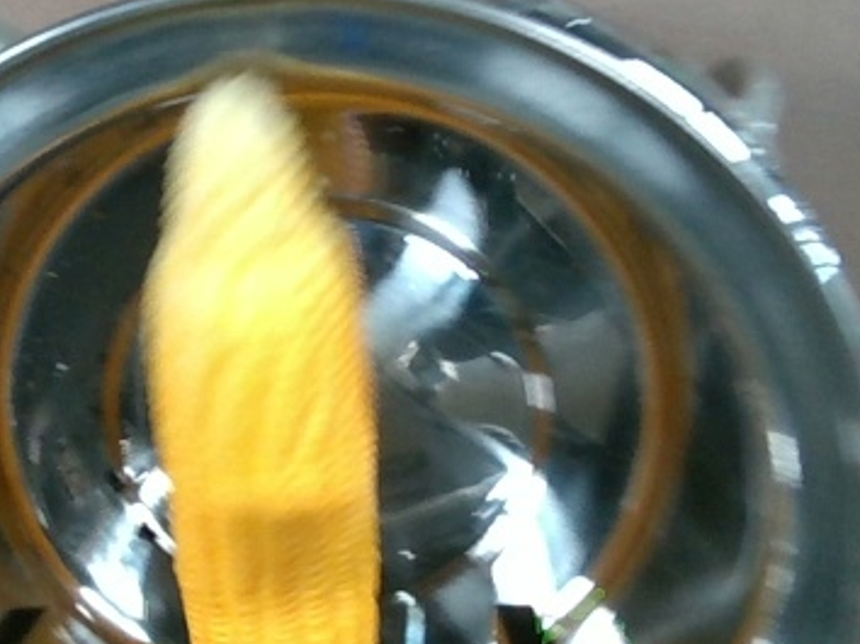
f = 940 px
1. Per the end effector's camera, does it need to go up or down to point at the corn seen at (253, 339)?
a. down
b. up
b
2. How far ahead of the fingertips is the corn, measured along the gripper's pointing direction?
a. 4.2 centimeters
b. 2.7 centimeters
b
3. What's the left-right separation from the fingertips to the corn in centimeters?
left 0.6 centimeters
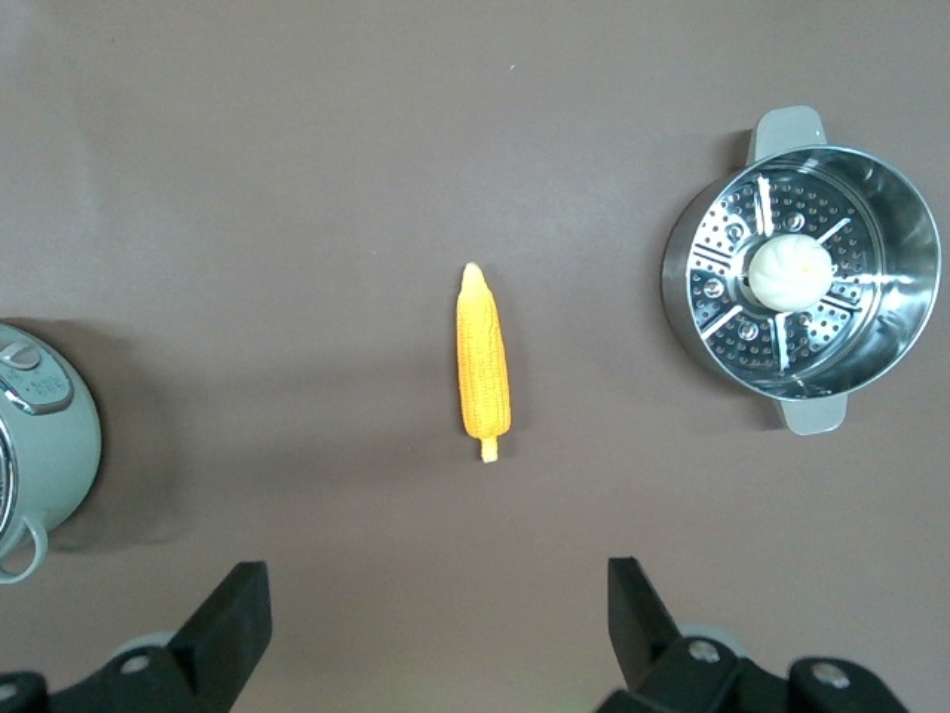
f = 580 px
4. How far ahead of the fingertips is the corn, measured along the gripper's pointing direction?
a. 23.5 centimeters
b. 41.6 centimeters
b
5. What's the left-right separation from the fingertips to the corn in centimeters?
right 1.9 centimeters
